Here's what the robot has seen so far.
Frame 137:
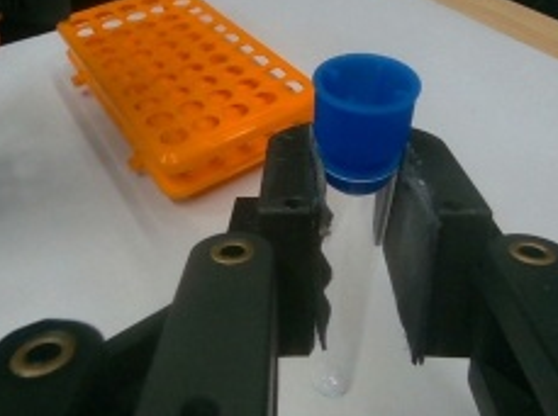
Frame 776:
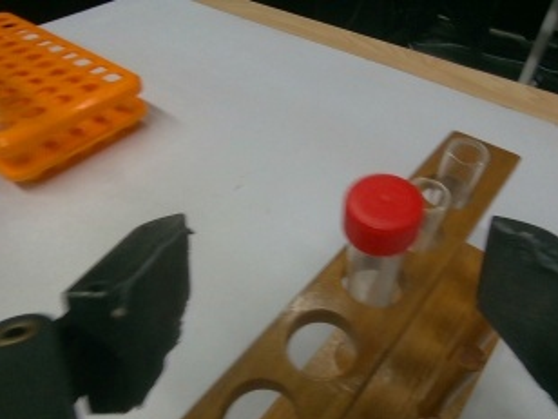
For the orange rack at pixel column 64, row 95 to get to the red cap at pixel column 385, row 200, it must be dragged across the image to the right.
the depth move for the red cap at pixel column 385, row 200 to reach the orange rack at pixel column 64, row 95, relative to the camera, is farther
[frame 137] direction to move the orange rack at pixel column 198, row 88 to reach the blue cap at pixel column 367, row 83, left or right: right
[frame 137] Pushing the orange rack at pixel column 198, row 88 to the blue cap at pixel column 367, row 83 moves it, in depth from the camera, closer
